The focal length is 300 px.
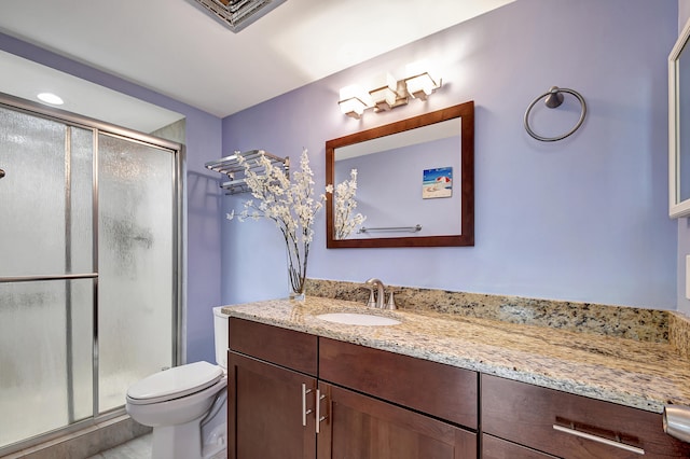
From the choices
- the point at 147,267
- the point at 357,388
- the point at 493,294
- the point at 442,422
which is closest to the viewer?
the point at 442,422

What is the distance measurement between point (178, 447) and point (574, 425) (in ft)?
5.83

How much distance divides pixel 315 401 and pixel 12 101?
7.01ft

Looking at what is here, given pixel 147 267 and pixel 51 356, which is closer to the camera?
pixel 51 356

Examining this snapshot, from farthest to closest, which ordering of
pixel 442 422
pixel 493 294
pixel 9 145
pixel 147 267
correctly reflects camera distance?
1. pixel 147 267
2. pixel 9 145
3. pixel 493 294
4. pixel 442 422

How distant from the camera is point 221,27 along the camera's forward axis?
4.68ft

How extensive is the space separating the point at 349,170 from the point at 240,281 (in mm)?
1232

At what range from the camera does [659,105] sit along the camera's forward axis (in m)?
0.99

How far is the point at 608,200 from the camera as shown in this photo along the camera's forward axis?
3.45 ft

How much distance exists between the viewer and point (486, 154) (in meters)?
1.30

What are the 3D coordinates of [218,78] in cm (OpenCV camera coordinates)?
(-79, -95, 187)

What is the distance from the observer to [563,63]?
3.76 ft

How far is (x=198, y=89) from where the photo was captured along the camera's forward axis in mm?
2021

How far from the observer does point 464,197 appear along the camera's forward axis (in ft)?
4.37

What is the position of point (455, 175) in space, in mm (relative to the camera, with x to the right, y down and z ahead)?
(506, -249, 1371)

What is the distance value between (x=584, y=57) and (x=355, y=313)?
1.38 m

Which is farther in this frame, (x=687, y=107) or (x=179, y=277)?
(x=179, y=277)

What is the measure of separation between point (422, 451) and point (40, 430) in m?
2.13

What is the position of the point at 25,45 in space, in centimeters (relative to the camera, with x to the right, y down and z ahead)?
(-163, -94, 153)

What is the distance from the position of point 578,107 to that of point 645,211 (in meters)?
0.43

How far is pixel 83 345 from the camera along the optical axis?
1.83 meters

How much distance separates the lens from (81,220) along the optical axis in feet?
6.02
